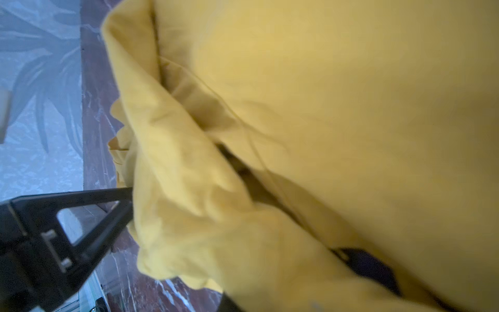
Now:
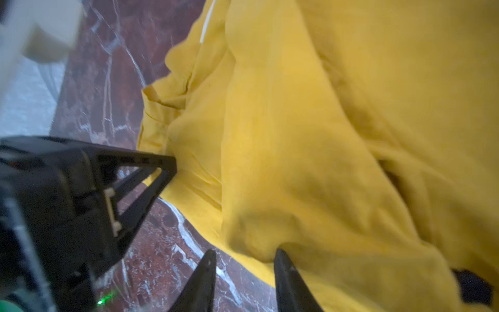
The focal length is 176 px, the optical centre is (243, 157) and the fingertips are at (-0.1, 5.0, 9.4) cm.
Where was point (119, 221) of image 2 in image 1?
[69, 258]
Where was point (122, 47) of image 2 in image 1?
[103, 113]
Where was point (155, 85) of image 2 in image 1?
[117, 135]
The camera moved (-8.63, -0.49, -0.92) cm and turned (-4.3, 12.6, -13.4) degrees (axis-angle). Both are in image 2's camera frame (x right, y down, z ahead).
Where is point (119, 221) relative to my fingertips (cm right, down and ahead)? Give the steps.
In image 1: (69, 258)
Lens distortion: small
Without the rotation = (69, 258) rotated by (4.3, -12.6, 13.4) degrees = (-47, 211)
Disparity in x = -47 − 119 = -166 px
Pixels from centre = -47 − 243 = -290 px
Depth = (focal length × move right − pixels from centre × move ahead) / disparity = (176 × (-8.63) − (-290) × (-0.92)) / (-166) = (-1518.88 − 266.8) / (-166) = -1785.68 / (-166) = 10.8 cm
Right of the camera ≈ -7.6 cm
Down from the camera ≈ 3.7 cm
From the fingertips = (right, down, depth) − fingertips = (-7.6, 3.7, 10.8) − (-0.1, 5.0, 9.4) = (-7.5, -1.3, 1.4) cm
If I closed now, would that point be between the fingertips? no
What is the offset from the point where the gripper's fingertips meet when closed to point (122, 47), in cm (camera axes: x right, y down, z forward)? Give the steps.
In image 1: (103, 113)
Lens distortion: small
Without the rotation = (103, 113) rotated by (4.3, -12.6, 13.4) degrees = (40, 41)
Disparity in x = 40 − 122 = -82 px
Pixels from centre = 40 − 243 = -203 px
Depth = (focal length × move right − pixels from centre × move ahead) / disparity = (176 × (-8.63) − (-203) × (-0.92)) / (-82) = (-1518.88 − 186.76) / (-82) = -1705.64 / (-82) = 20.8 cm
Right of the camera ≈ -14.2 cm
Down from the camera ≈ -12.2 cm
From the fingertips = (right, down, depth) − fingertips = (-14.2, -12.2, 20.8) − (-0.1, 5.0, 9.4) = (-14.1, -17.2, 11.4) cm
If I closed now, would that point be between the fingertips? no
